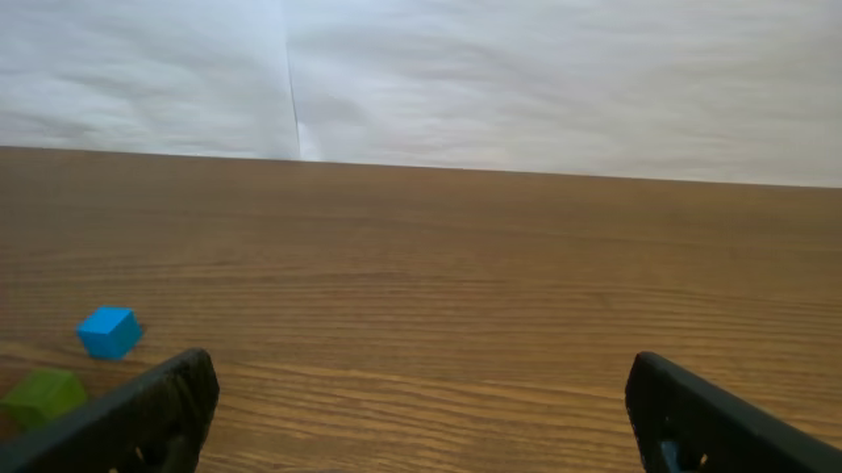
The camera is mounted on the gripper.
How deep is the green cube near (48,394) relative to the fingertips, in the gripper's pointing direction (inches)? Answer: 4.2in
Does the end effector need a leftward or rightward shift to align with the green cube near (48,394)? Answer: left
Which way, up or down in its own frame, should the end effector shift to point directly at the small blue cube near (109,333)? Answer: down
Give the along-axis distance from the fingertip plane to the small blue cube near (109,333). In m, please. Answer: 0.163m
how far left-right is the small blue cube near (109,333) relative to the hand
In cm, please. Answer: left: 22.7cm
